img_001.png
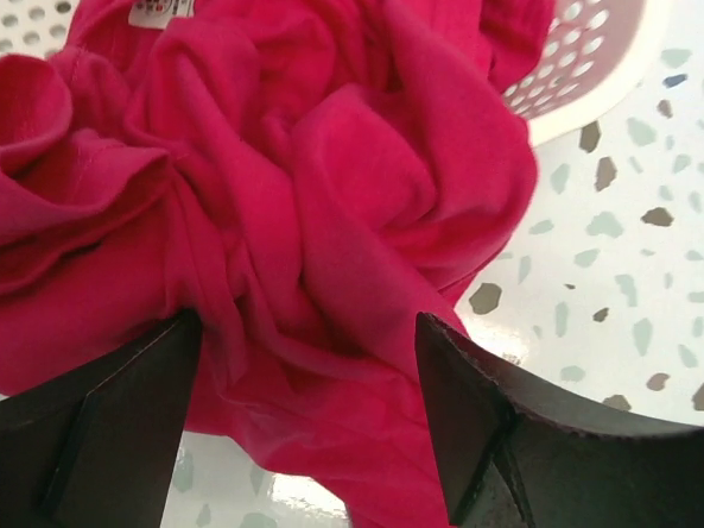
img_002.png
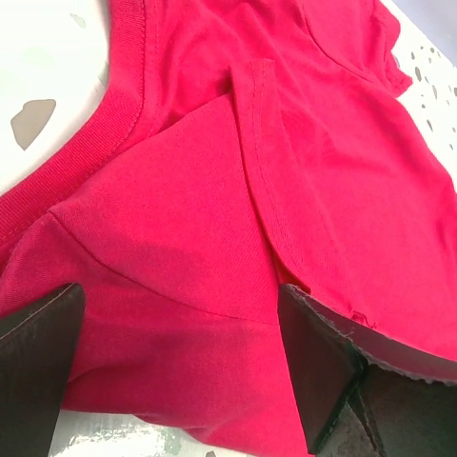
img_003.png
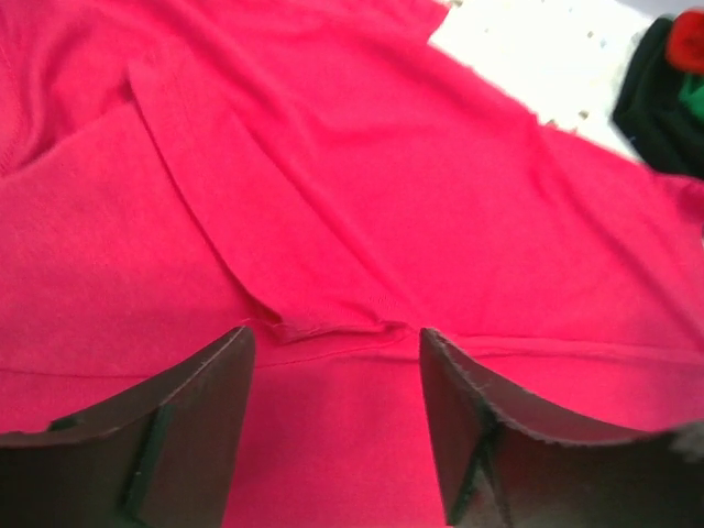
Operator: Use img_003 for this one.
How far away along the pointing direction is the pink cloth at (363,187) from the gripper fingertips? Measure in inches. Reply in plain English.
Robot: About 4.7 in.
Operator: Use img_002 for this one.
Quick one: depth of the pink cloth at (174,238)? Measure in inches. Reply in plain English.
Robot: 6.8 in from the camera.
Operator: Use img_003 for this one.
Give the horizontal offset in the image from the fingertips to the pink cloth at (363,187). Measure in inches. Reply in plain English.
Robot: 0.5 in to the right, more or less.
